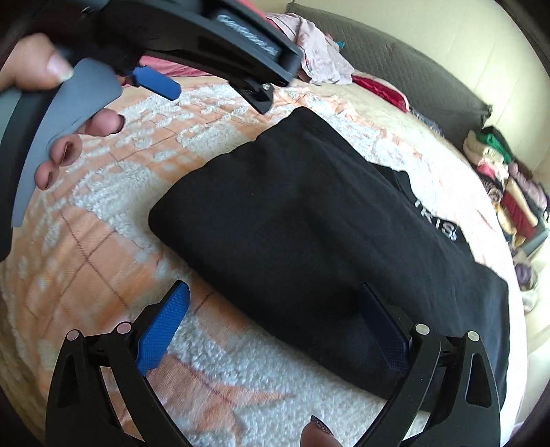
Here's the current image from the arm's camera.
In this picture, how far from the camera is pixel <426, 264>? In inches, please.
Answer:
5.6
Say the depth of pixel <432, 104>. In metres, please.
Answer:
1.188
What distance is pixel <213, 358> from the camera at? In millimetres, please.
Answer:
90
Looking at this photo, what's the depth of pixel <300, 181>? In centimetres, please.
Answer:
15.6
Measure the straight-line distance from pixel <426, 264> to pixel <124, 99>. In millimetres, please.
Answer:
488
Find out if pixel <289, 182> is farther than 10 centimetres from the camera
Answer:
yes
